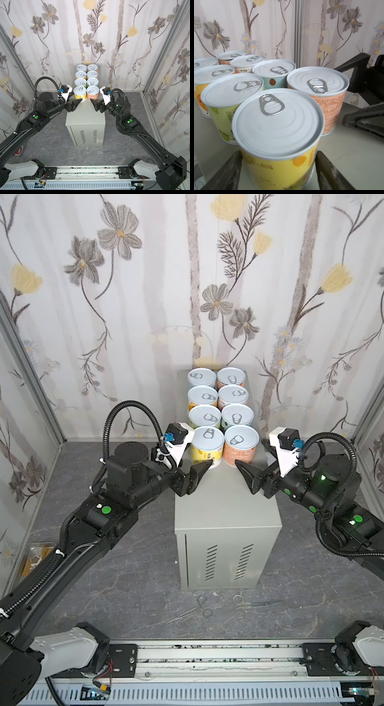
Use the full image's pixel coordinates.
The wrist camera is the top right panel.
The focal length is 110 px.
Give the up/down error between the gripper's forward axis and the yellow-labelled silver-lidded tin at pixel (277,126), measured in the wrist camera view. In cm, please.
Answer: 3.2 centimeters up
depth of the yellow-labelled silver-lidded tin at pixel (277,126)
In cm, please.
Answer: 7.9 centimeters
